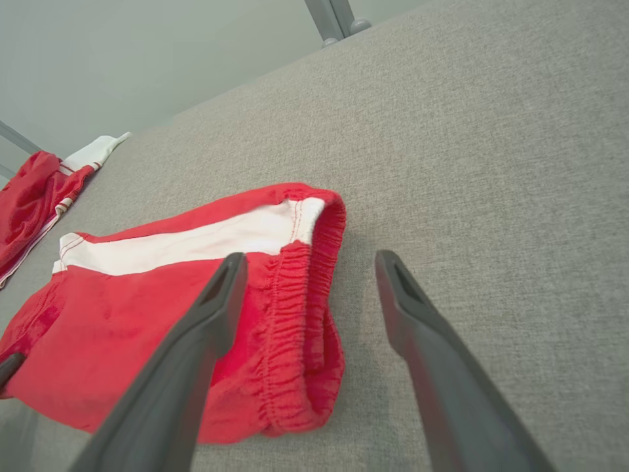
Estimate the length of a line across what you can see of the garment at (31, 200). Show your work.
Real size ≈ 7.7 cm
Edges: (9, 181), (56, 221)
Size in the image = √((56 - 9)² + (221 - 181)²) = 62 px
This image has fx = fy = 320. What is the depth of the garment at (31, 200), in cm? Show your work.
Depth = focal length × real size / size in the image = 320 × 7.7 / 62 = 39.7 cm
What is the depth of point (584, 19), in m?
0.19
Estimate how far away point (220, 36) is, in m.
0.61
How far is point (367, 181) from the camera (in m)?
0.20
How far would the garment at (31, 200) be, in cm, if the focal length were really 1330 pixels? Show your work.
Depth = focal length × real size / size in the image = 1330 × 7.7 / 62 = 165.2 cm
